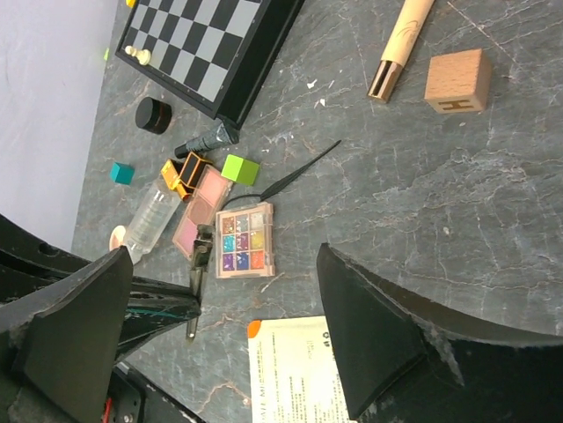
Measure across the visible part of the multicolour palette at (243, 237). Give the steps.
True size ≈ 7.0 cm
Endpoints: (242, 207), (245, 277)
Apparent size = √((245 − 242)² + (277 − 207)²) = 70 px
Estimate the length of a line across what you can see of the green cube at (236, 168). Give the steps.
True size ≈ 3.4 cm
Endpoints: (225, 164), (256, 176)
Apparent size = √((256 − 225)² + (176 − 164)²) = 33 px
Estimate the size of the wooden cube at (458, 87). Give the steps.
True size ≈ 3.7 cm
Endpoints: (456, 53), (460, 111)
Apparent size = √((460 − 456)² + (111 − 53)²) = 58 px
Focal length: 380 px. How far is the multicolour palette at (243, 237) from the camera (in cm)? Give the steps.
Distance = focal length × true size / apparent size = 380 × 7.0 / 70 = 38.0 cm
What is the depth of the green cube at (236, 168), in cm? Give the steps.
Distance = focal length × true size / apparent size = 380 × 3.4 / 33 = 39.2 cm
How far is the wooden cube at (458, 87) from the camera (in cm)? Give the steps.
Distance = focal length × true size / apparent size = 380 × 3.7 / 58 = 24.2 cm
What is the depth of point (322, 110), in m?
0.348
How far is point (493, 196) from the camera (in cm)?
24.1
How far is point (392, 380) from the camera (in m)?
0.082
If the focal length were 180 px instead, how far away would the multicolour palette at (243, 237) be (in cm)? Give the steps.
Distance = focal length × true size / apparent size = 180 × 7.0 / 70 = 18.0 cm
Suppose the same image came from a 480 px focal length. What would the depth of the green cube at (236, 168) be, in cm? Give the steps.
Distance = focal length × true size / apparent size = 480 × 3.4 / 33 = 49.5 cm
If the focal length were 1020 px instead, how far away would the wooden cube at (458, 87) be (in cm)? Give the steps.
Distance = focal length × true size / apparent size = 1020 × 3.7 / 58 = 65.1 cm
